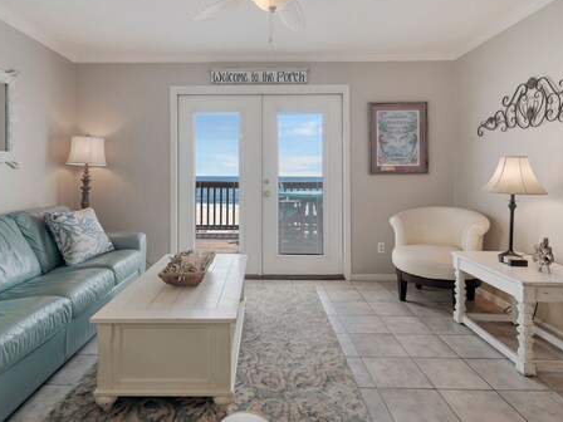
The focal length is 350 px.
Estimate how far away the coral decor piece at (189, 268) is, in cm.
206.8
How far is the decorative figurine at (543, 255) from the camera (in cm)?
215.6
